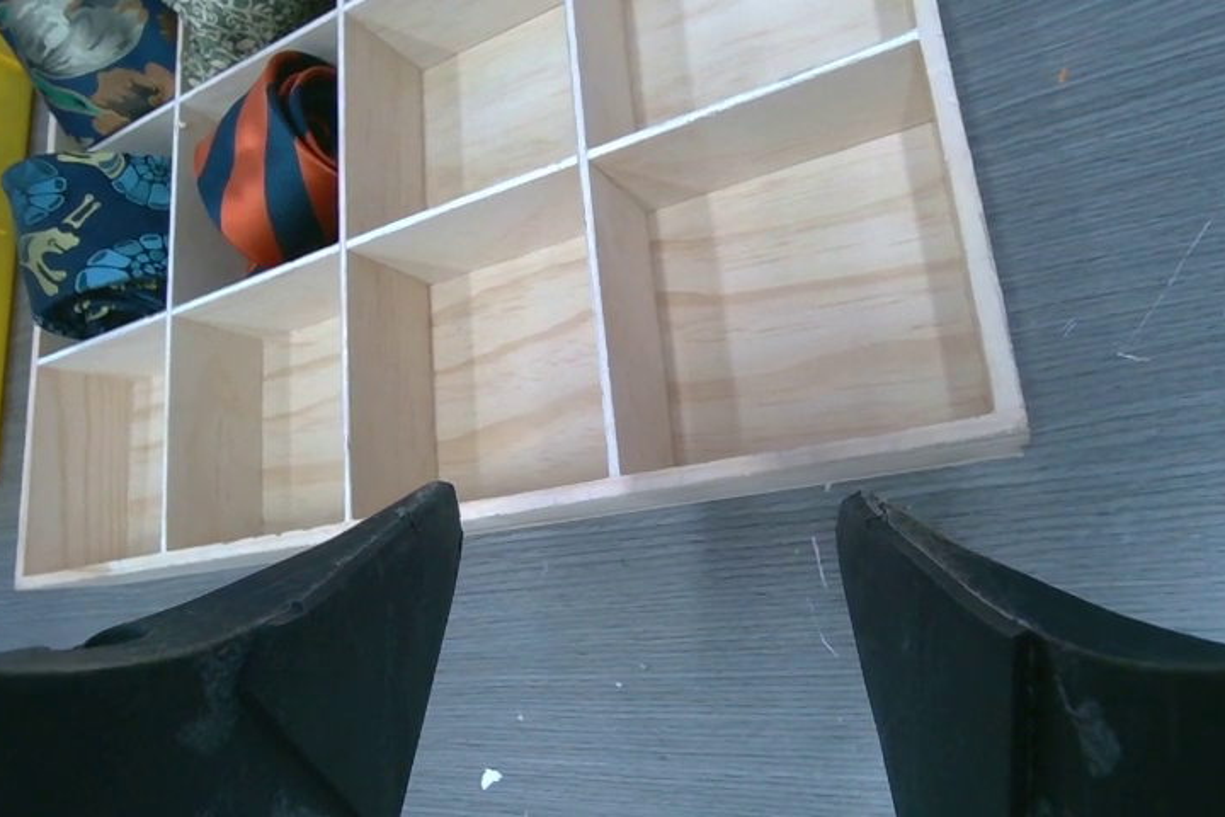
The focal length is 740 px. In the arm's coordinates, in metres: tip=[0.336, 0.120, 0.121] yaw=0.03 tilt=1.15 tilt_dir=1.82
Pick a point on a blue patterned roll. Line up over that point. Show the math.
Blue patterned roll: at (87, 237)
Where the gripper would land: (792, 535)
Gap right in the picture ≈ -0.299 m
Gap up in the picture ≈ 0.137 m
Picture right, in the arm's axes = (cos(yaw), sin(yaw)) = (cos(0.03), sin(0.03)) = (1.000, 0.030)
Picture up, in the arm's axes = (-sin(yaw), cos(yaw)) = (-0.030, 1.000)
Move = gap right · picture right + gap up · picture up = -0.299 · (1.000, 0.030) + 0.137 · (-0.030, 1.000) = (-0.303, 0.128) m
Target = tip + move = (0.336, 0.120) + (-0.303, 0.128) = (0.033, 0.248) m
Length of the move = √((-0.303)² + 0.128²) = 0.329 m
Lined up already (within 0.02 m)? 0.329 ≥ 0.02, so no
